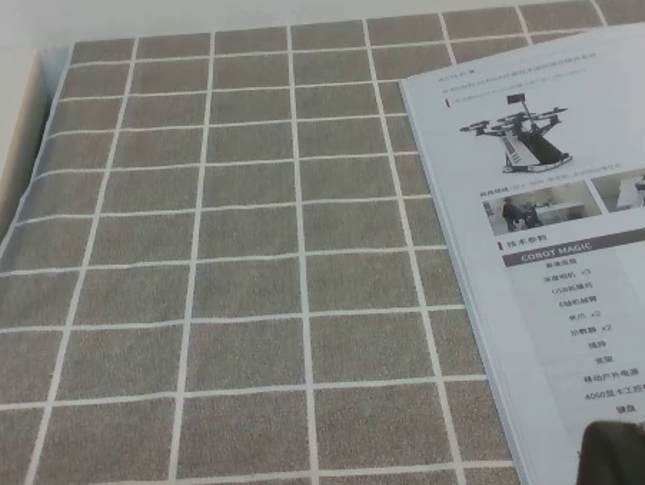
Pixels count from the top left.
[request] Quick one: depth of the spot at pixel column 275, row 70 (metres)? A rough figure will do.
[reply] 0.52
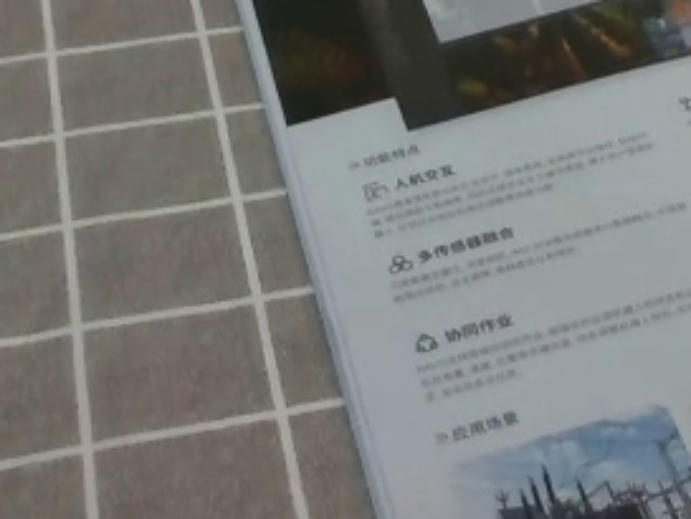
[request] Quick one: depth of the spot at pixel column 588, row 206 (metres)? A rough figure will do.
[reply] 0.43
